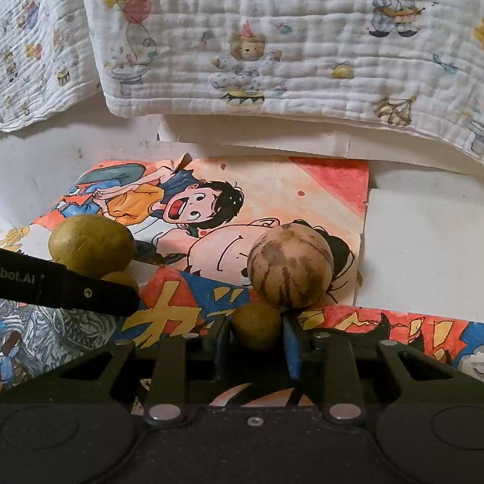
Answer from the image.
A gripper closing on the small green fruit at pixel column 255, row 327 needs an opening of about 2.4 cm.
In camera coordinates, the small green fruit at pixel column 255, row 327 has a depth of 14.1 cm.
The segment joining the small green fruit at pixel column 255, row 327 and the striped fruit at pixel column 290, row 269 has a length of 3.8 cm.
